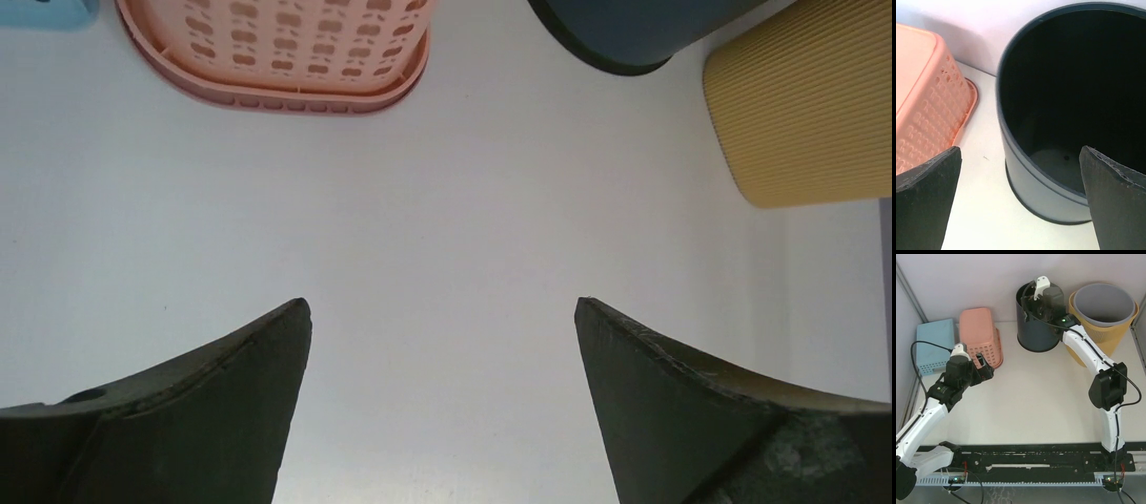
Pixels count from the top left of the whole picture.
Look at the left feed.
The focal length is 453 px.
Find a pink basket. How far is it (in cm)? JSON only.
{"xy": [272, 52], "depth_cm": 26.7}
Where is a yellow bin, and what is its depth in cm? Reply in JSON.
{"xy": [805, 114], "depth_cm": 42.5}
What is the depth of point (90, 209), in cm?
26.3
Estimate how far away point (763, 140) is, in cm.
46.8
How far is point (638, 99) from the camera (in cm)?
46.1
